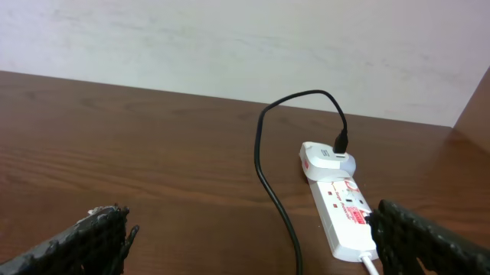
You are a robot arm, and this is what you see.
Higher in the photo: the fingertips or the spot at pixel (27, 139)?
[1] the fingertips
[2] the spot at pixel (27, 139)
[2] the spot at pixel (27, 139)
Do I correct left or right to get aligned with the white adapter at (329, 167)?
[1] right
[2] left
[1] right
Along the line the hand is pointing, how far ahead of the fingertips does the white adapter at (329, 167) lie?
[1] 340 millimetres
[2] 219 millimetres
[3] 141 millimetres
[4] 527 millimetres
[2] 219 millimetres
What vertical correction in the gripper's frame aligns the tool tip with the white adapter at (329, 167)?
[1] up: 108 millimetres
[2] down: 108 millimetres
[2] down: 108 millimetres
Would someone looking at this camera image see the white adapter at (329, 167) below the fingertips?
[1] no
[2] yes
[1] no
